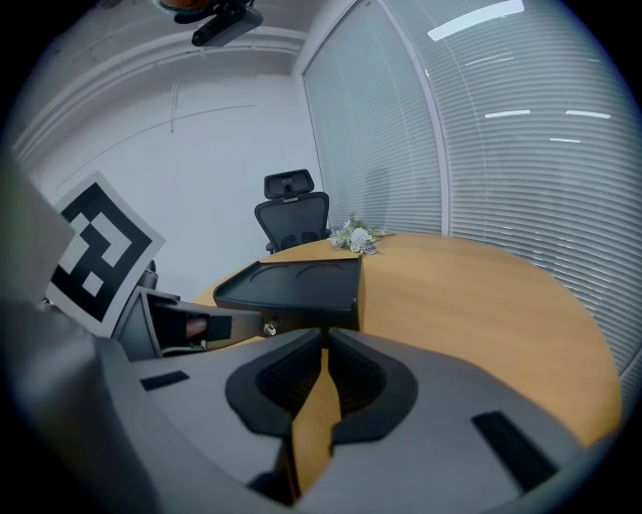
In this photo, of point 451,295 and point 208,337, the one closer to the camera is point 208,337.
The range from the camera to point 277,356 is 66 mm.
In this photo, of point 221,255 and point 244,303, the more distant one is point 221,255.
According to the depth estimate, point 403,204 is 758 mm from the camera.
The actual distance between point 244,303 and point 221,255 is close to 1475 mm.
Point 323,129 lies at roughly 1104 mm from the camera.
